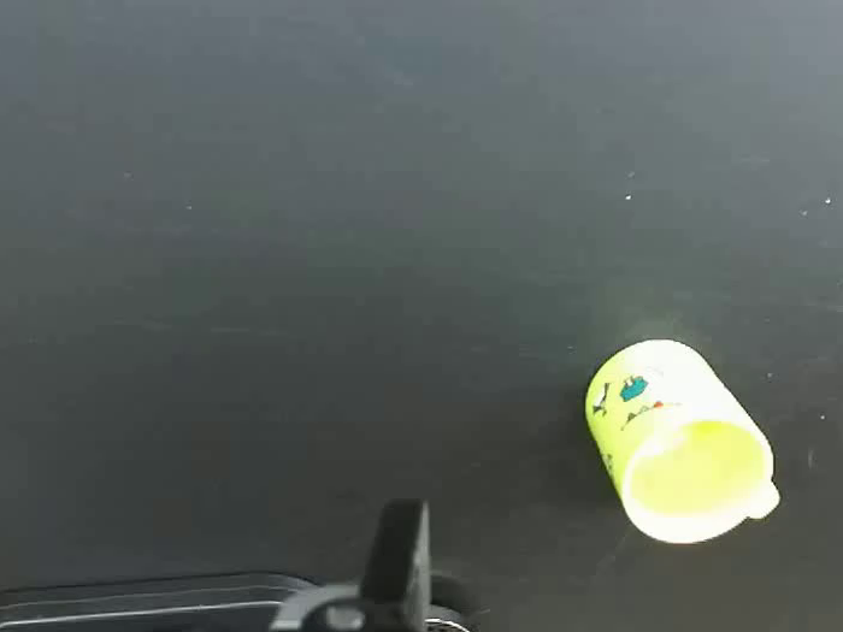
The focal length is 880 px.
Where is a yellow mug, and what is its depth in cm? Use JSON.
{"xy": [689, 486], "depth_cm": 54.5}
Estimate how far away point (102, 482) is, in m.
0.541
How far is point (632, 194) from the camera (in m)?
0.498
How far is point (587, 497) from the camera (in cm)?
60.7
